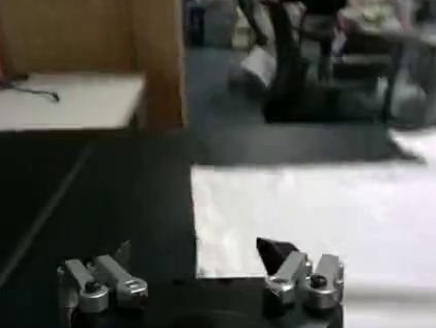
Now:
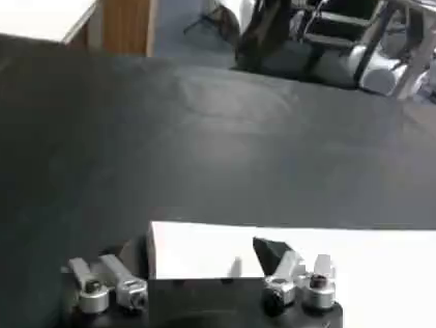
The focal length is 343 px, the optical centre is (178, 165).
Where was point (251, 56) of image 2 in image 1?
[276, 108]
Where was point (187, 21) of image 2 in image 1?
[216, 89]
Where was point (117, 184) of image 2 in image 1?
[175, 205]
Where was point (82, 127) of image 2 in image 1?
[148, 178]
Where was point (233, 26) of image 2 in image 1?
[258, 85]
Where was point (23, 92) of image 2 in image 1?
[108, 164]
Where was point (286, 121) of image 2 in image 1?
[285, 154]
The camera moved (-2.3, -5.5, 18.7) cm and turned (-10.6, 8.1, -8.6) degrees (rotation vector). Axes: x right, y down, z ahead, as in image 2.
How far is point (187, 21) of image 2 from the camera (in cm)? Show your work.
Same point in image 1: (216, 89)
Lens distortion: small
Without the rotation = (216, 89) rotated by (10.6, -8.1, 8.6) degrees = (185, 23)
Disparity in x = 185 - 187 = -2 px, too small to triangulate
Estimated depth ≈ 369.4 cm
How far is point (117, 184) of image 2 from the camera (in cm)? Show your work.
Same point in image 1: (175, 205)
Lens distortion: small
Without the rotation = (175, 205) rotated by (10.6, -8.1, 8.6) degrees = (125, 137)
Disparity in y = 137 - 184 = -47 px
Pixels from centre = 137 - 165 = -28 px
Depth = (focal length · move down - pixels from centre · move ahead) / disparity = (343 · (-5.5) - (-28) · 18.7) / (-47) = (-1886.5 - (-523.6)) / (-47) = -1362.9 / (-47) = 29.0 cm
